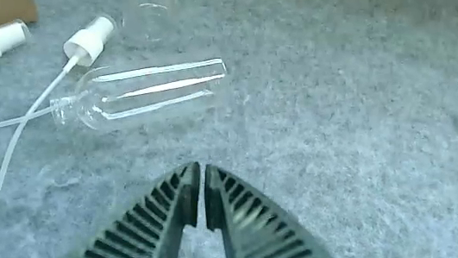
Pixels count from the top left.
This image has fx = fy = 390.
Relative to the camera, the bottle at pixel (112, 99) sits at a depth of 11 inches.
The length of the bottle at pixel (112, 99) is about 5 inches.
